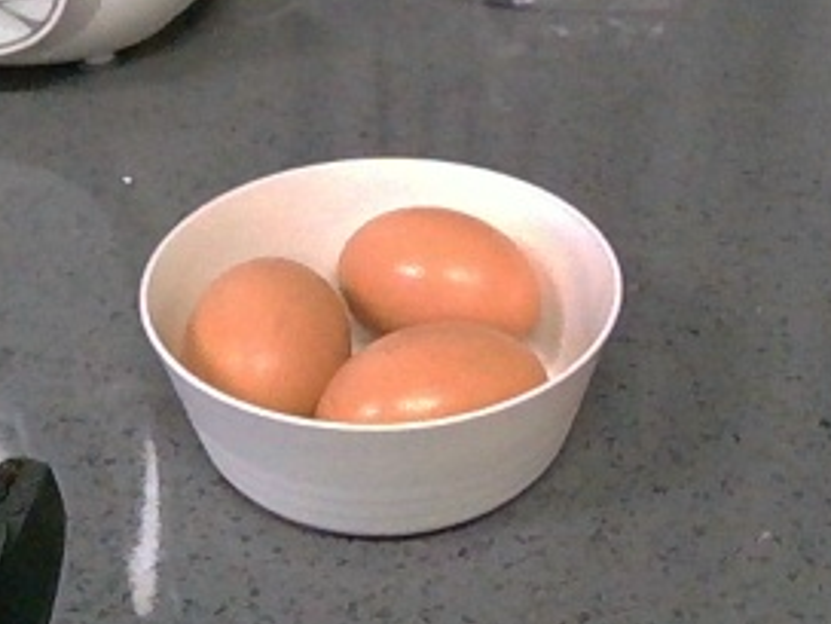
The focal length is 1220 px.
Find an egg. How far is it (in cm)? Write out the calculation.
Position in the image: (420, 264)
Edges: (340, 267), (533, 272)
Apparent size = sqrt((533 - 340)^2 + (272 - 267)^2) = 193 px
Actual size: about 5.2 cm
Distance from the camera = focal length * actual size / apparent size = 1220 * 5.2 / 193 = 32.9 cm
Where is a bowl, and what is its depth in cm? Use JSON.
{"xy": [441, 472], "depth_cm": 26.7}
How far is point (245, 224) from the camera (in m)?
0.333
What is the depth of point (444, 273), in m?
0.320
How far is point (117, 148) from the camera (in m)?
0.466
